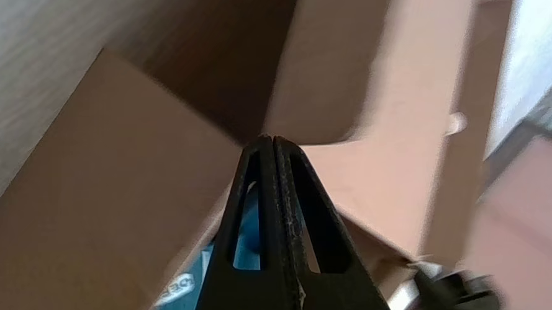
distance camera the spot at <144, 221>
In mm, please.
165
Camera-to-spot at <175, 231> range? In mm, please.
159
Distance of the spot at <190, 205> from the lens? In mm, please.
160
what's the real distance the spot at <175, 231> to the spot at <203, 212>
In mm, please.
15
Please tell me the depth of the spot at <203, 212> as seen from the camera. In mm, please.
157
